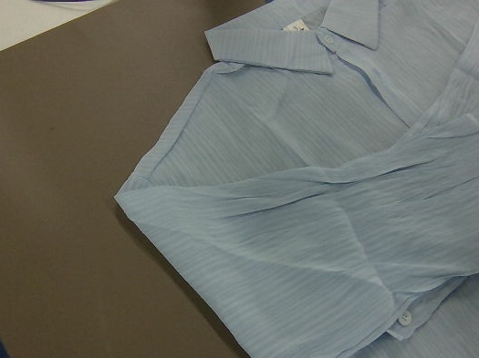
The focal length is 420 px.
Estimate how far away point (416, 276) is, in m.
0.34
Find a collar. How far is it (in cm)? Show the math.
Location: (253, 40)
Opposite edges: (206, 36), (378, 36)
Apparent size = 378 − 206 = 172 px
Physical size ≈ 18.6 cm
Depth = focal length × physical size ÷ apparent size = 420 × 18.6 ÷ 172 = 45.4 cm
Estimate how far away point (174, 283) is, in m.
0.34
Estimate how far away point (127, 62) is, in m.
0.43
